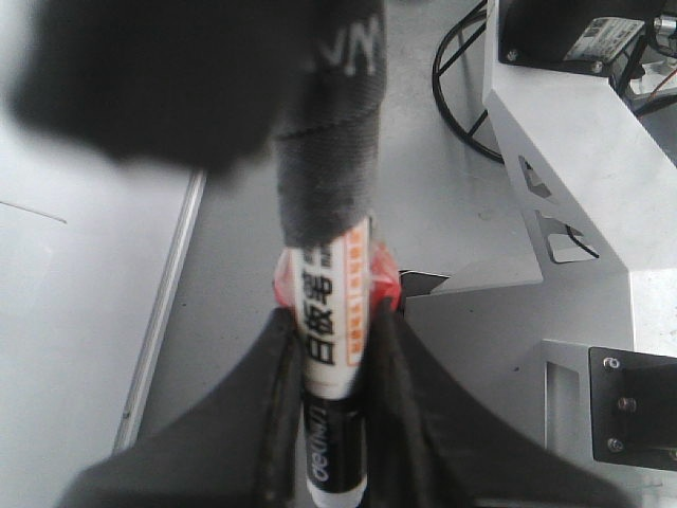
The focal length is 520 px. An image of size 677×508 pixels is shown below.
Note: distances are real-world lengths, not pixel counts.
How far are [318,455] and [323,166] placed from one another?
0.230 feet

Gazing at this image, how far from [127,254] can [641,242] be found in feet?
1.456

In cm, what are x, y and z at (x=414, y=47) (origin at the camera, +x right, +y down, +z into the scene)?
(20.0, -48.9, 139.0)

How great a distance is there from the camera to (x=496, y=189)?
4.144 feet

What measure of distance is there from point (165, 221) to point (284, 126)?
0.375 metres

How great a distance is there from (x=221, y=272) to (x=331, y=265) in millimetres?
1074

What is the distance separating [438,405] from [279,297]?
4.6 cm

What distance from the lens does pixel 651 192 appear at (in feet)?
1.524

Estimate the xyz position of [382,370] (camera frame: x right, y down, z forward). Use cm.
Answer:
(0.8, 2.7, 10.0)

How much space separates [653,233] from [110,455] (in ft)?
1.602

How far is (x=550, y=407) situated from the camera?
536 millimetres

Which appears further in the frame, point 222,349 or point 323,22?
point 222,349

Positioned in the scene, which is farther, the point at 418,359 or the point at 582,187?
the point at 582,187

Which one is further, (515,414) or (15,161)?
(515,414)

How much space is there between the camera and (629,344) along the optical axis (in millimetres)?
463

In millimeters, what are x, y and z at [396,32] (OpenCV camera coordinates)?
(153, -533, 1401)

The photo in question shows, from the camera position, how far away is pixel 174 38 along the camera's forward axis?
7.5cm

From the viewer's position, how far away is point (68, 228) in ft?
1.160

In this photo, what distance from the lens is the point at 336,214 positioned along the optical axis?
0.086m

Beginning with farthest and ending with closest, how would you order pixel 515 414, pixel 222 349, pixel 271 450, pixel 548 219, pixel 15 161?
1. pixel 222 349
2. pixel 515 414
3. pixel 548 219
4. pixel 15 161
5. pixel 271 450

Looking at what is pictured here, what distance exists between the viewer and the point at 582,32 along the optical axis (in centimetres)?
39.7

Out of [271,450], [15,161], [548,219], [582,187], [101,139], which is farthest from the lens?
[548,219]

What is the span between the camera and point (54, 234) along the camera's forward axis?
0.345 m
